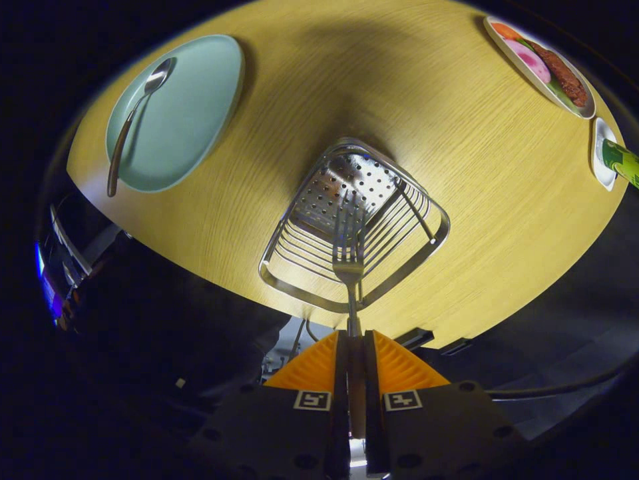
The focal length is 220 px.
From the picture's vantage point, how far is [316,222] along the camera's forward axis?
21.0 cm

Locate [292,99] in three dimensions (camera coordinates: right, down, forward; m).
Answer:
(-0.029, -0.131, 0.144)

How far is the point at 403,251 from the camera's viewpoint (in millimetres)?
222

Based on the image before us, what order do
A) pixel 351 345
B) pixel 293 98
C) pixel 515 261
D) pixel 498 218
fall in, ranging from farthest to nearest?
pixel 515 261, pixel 498 218, pixel 293 98, pixel 351 345

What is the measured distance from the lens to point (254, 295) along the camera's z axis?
289 mm

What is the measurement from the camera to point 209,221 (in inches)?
8.88

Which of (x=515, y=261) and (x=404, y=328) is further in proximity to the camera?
(x=404, y=328)

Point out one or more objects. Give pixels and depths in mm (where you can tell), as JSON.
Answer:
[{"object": "square wire cutlery holder", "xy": [379, 184]}, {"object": "light wood tabletop", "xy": [460, 166], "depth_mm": 155}, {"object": "steel spoon", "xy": [160, 75]}]

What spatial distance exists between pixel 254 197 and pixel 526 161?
0.280 metres

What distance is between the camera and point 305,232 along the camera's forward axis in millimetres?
219

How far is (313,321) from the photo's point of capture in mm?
308

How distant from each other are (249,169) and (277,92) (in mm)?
85

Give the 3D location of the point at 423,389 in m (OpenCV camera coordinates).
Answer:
(0.036, 0.065, 0.057)

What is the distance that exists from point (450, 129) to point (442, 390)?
0.674ft

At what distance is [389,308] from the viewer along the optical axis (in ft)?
0.910

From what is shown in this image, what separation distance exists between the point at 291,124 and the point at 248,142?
43 millimetres

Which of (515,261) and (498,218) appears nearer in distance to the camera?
(498,218)

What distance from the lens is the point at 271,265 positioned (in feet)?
0.830
